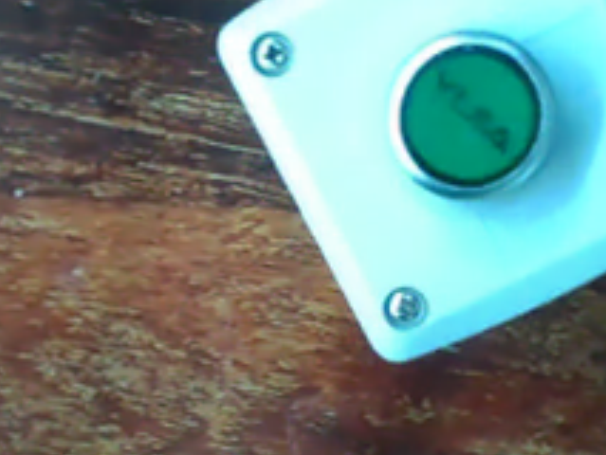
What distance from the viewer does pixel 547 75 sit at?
0.227 m

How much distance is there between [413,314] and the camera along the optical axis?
0.237 m

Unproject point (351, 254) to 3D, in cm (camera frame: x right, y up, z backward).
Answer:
(0.9, -0.5, -23.4)

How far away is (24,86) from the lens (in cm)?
31.1

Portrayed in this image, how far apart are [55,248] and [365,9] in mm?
121

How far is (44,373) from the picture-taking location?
0.320 metres

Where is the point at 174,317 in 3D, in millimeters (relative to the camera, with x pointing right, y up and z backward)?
(-31, -22, -315)

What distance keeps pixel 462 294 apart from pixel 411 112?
0.036 meters

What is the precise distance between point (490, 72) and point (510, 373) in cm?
11.2

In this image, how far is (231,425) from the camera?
12.47 inches

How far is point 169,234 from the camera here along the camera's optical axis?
313mm

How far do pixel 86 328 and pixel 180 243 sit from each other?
1.27 inches

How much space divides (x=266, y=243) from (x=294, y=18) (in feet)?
0.295

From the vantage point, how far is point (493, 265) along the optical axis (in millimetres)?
232

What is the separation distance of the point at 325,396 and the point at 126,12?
10.4cm

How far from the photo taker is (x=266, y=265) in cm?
31.1

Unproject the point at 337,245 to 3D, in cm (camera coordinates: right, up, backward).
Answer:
(0.6, -0.3, -23.5)

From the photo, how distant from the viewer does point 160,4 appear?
0.306 meters
